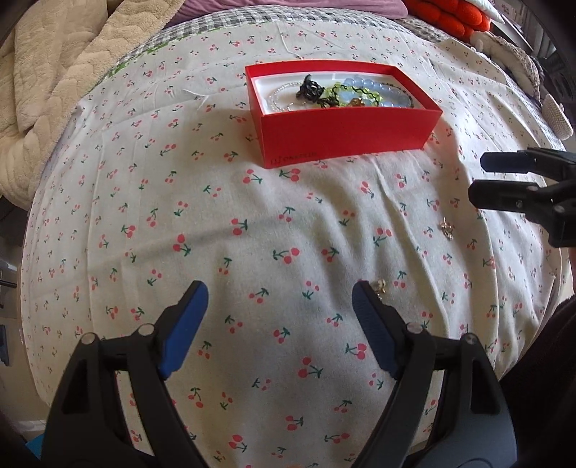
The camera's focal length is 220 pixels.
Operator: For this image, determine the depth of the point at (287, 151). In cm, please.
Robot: 17.0 cm
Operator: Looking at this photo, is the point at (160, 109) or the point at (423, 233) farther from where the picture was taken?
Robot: the point at (160, 109)
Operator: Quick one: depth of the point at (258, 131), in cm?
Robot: 17.2 cm
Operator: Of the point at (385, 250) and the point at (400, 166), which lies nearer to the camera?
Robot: the point at (385, 250)
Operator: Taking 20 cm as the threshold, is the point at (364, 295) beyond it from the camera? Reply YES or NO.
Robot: NO
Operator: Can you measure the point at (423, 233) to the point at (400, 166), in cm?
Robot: 6.9 cm
